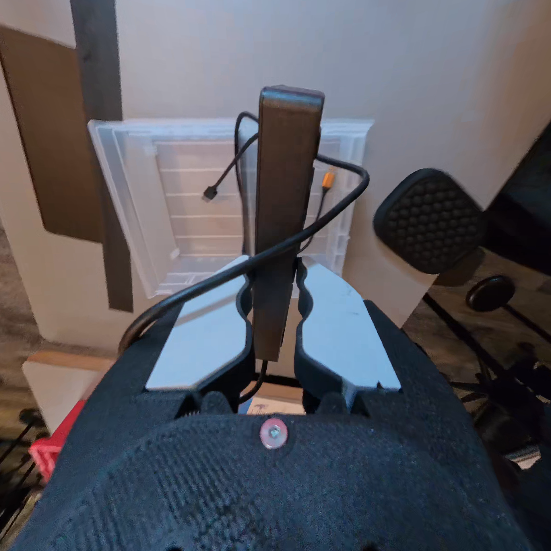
What is the distance between the camera and the spot at pixel <308, 156>? around 3.5 in
What's farther from the viewpoint: the spot at pixel <407, 142> or the spot at pixel <524, 366>? the spot at pixel <524, 366>
Can you tell if the spot at pixel <488, 537> is closer to the camera than the spot at pixel <393, 211>? yes
What's the depth to the spot at pixel <472, 14>? around 10.3 in
depth of the spot at pixel <546, 489> around 11.2 in
Estimate the real-world distance between the spot at pixel <488, 537> and the spot at pixel <472, 14>. around 17.6 in
how far is the spot at pixel <407, 142> from the spot at pixel <524, 366> in real life around 79.6 in
